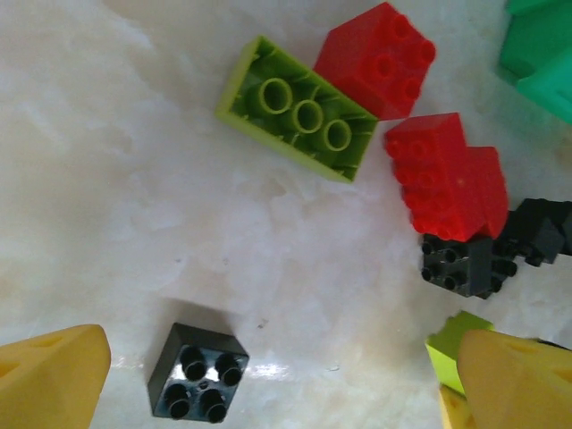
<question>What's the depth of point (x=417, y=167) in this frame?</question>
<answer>About 17.7 cm</answer>
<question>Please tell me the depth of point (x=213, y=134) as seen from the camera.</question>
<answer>About 14.7 cm</answer>
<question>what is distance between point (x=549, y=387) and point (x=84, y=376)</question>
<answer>About 9.9 cm</answer>
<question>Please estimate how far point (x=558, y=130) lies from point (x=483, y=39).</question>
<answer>About 10.6 cm</answer>
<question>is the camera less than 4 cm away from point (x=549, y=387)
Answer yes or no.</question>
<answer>No</answer>
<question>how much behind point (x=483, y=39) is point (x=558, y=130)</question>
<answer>About 4.9 cm</answer>
